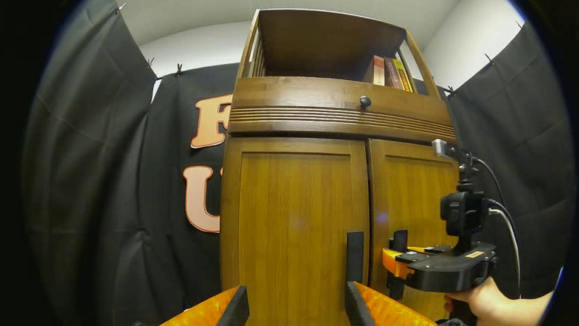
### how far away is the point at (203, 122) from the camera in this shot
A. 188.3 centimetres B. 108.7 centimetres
B.

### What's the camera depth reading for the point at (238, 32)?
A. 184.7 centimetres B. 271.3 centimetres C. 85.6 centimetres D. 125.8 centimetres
A.

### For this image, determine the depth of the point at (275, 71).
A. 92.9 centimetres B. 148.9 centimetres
A.

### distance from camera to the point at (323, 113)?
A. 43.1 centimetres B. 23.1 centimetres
A.

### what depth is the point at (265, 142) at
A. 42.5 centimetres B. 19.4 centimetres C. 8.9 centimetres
A.

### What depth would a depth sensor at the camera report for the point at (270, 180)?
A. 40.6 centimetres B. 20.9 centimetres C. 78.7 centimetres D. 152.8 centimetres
A.

